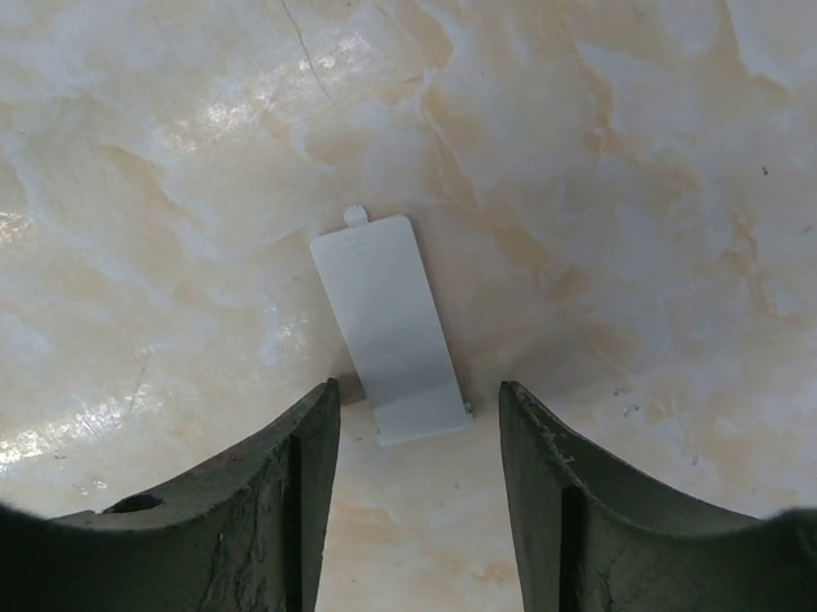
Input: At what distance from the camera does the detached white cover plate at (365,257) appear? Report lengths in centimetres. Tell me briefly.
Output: Roughly 13.3 cm from the viewpoint.
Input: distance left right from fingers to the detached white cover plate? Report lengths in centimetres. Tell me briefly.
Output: 1.2 cm left or so.
